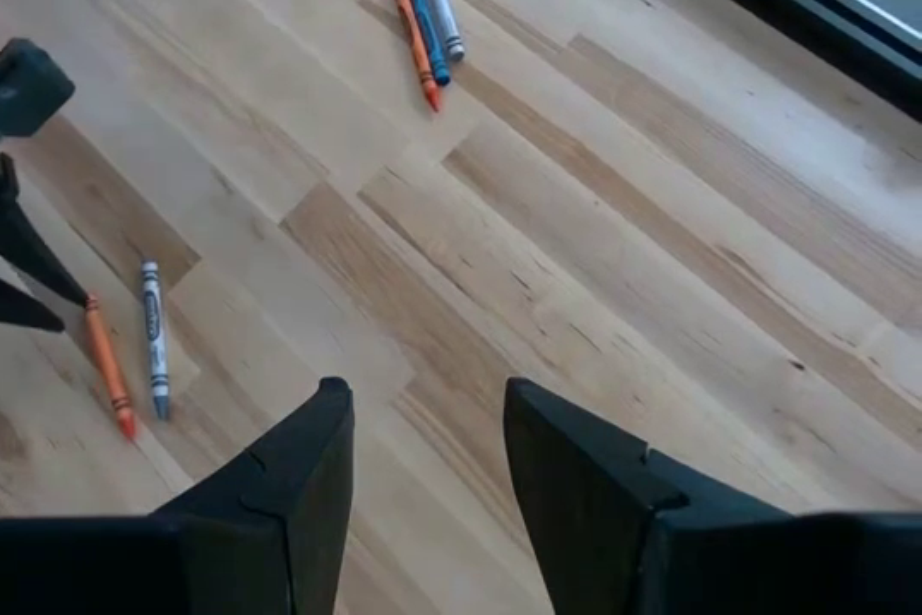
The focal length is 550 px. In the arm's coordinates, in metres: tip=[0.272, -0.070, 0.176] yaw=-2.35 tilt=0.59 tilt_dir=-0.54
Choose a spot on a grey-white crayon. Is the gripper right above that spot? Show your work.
Grey-white crayon: at (151, 271)
Where the gripper would land: (459, 418)
Offset right in the image: about -0.175 m
Offset up in the image: about 0.082 m
Image right, in the arm's axes = (cos(yaw), sin(yaw)) = (cos(-2.35), sin(-2.35)) = (-0.703, -0.711)
Image up, in the arm's axes = (-sin(yaw), cos(yaw)) = (0.711, -0.703)
Move = offset right * image right + offset up * image up = -0.175 * (-0.703, -0.711) + 0.082 * (0.711, -0.703) = (0.181, 0.067) m
Target = tip + move = (0.272, -0.070) + (0.181, 0.067) = (0.453, -0.003) m
Length of the move = sqrt(0.181^2 + 0.067^2) = 0.193 m
Lined up (within 0.02 m)? 0.193 >= 0.02, so no
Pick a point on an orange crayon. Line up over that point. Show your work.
Orange crayon: at (96, 329)
Where the gripper would land: (459, 418)
Offset right in the image: about -0.206 m
Offset up in the image: about 0.048 m
Image right, in the arm's axes = (cos(yaw), sin(yaw)) = (cos(-2.35), sin(-2.35)) = (-0.703, -0.711)
Image up, in the arm's axes = (-sin(yaw), cos(yaw)) = (0.711, -0.703)
Move = offset right * image right + offset up * image up = -0.206 * (-0.703, -0.711) + 0.048 * (0.711, -0.703) = (0.179, 0.113) m
Target = tip + move = (0.272, -0.070) + (0.179, 0.113) = (0.451, 0.043) m
Length of the move = sqrt(0.179^2 + 0.113^2) = 0.212 m
Already lined up (within 0.02 m)? 0.212 >= 0.02, so no
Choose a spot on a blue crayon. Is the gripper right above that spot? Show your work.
Blue crayon: at (436, 65)
Where the gripper would land: (459, 418)
Offset right in the image: about -0.009 m
Offset up in the image: about 0.202 m
Image right, in the arm's axes = (cos(yaw), sin(yaw)) = (cos(-2.35), sin(-2.35)) = (-0.703, -0.711)
Image up, in the arm's axes = (-sin(yaw), cos(yaw)) = (0.711, -0.703)
Move = offset right * image right + offset up * image up = -0.009 * (-0.703, -0.711) + 0.202 * (0.711, -0.703) = (0.150, -0.136) m
Target = tip + move = (0.272, -0.070) + (0.150, -0.136) = (0.422, -0.206) m
Length of the move = sqrt(0.150^2 + (-0.136)^2) = 0.202 m
Lined up (within 0.02 m)? 0.202 >= 0.02, so no
